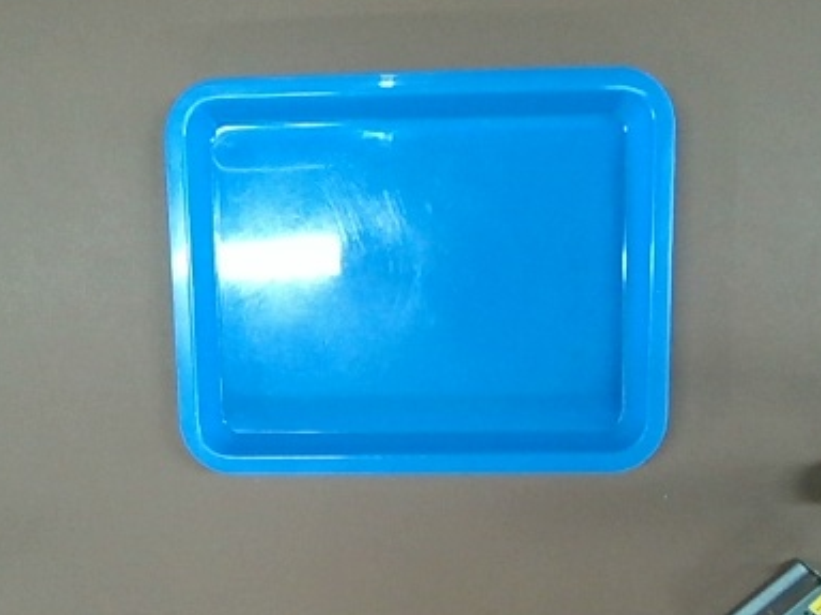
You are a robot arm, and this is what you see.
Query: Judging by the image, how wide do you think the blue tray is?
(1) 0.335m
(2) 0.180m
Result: 1
